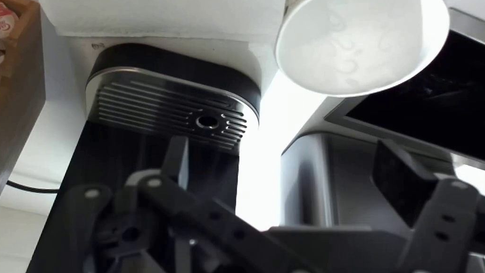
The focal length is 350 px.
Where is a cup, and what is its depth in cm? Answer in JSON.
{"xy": [363, 36], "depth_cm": 22.2}
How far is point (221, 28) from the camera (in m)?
0.333
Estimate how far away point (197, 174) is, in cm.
43.2
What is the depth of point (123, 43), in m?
0.362
